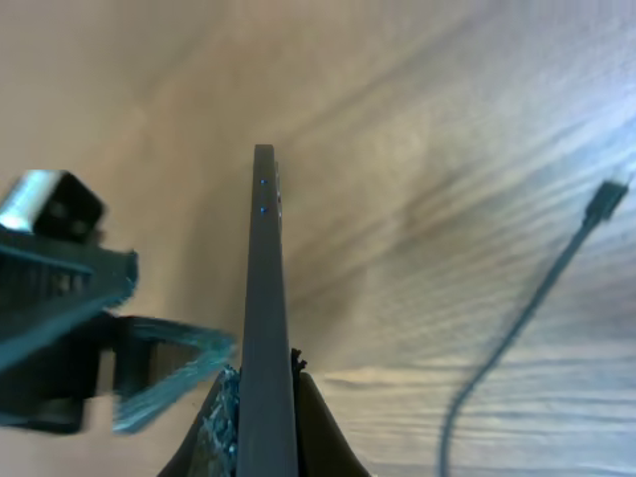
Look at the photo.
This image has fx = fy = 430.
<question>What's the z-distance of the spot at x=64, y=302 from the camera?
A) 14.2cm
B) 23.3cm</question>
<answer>A</answer>
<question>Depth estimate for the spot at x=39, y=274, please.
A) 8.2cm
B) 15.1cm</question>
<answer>B</answer>
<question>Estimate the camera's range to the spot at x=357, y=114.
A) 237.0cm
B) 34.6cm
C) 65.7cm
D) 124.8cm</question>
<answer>B</answer>
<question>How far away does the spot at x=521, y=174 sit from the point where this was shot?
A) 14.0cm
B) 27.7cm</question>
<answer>B</answer>
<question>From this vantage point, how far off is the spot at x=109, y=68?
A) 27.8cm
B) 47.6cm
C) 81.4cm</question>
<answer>B</answer>
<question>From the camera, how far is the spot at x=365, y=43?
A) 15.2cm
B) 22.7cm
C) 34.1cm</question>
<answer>C</answer>
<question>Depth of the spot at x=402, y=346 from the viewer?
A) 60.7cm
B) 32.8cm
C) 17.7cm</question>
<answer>B</answer>
